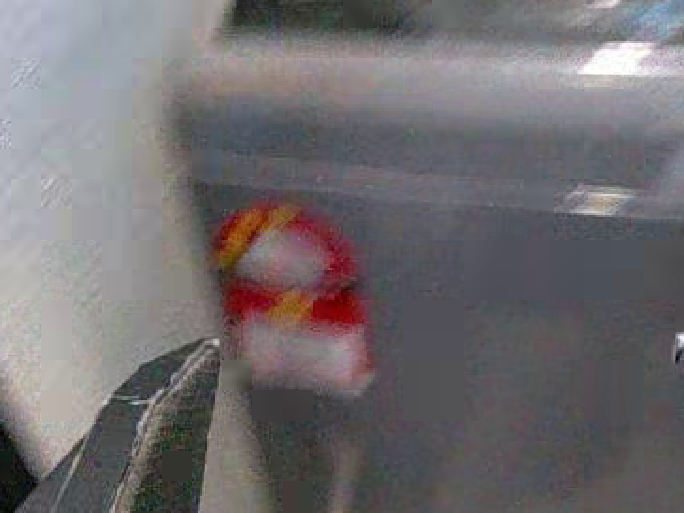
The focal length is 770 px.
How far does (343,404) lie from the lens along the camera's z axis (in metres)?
0.42

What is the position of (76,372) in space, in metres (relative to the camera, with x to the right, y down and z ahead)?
(-0.159, 0.070, 0.457)

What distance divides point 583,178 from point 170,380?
0.23 m

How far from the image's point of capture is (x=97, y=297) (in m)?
0.47

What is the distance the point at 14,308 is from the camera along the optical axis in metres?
0.40

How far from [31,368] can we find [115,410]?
0.36m

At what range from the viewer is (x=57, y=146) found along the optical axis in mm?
408

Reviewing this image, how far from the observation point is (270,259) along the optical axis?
37.6cm

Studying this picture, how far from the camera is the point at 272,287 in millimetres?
388

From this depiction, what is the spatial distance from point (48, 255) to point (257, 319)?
0.12 m

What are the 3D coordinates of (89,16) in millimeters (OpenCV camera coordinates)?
(-136, -129, 415)

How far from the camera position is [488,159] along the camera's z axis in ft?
0.97

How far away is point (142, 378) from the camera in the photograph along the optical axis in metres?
0.10

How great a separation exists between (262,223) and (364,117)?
8.7cm

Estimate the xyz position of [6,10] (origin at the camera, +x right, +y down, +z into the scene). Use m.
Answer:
(-0.156, -0.114, 0.358)

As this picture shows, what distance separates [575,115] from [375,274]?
11.6 centimetres

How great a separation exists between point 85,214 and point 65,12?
11.1 cm

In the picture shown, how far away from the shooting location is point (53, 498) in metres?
0.08
